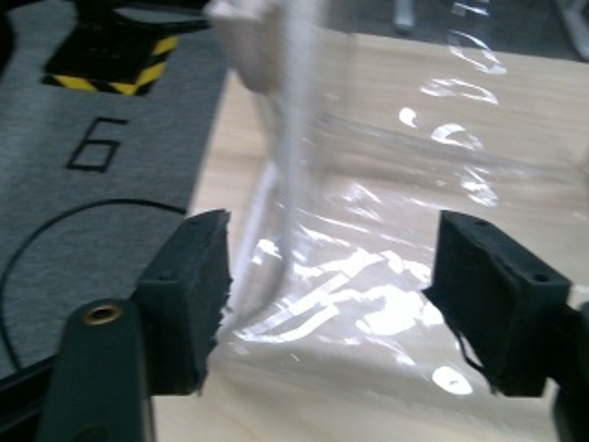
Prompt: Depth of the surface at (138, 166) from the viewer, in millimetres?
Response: 1096 millimetres

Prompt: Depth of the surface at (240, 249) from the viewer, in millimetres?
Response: 248 millimetres

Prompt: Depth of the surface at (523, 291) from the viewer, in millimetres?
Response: 71 millimetres

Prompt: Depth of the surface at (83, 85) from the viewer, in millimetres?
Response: 1270 millimetres

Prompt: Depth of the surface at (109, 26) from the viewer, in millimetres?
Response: 1359 millimetres

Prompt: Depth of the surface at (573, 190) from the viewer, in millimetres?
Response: 301 millimetres

